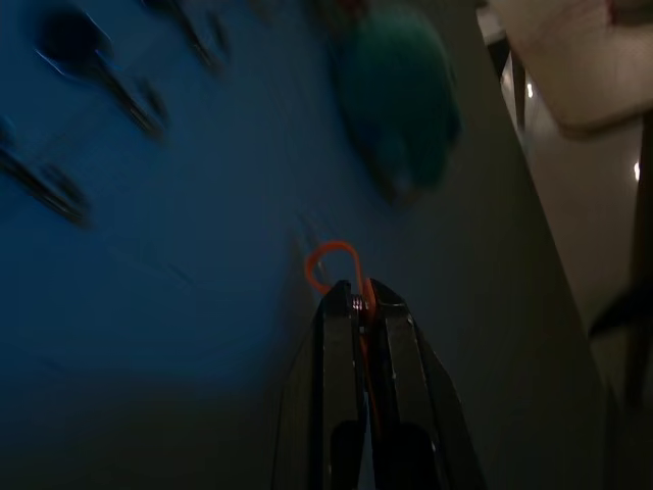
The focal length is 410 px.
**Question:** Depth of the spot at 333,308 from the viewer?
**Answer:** 92 millimetres.

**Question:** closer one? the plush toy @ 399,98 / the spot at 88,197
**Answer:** The spot at 88,197.

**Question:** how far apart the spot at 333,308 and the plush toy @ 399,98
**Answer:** 145 millimetres.

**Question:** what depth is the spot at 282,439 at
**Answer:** 66 millimetres.

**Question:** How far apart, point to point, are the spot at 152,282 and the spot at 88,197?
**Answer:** 29 millimetres.

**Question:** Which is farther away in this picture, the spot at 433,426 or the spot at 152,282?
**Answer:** The spot at 152,282.

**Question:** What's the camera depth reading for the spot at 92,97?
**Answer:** 115 millimetres.

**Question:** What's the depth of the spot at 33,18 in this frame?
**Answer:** 108 millimetres.

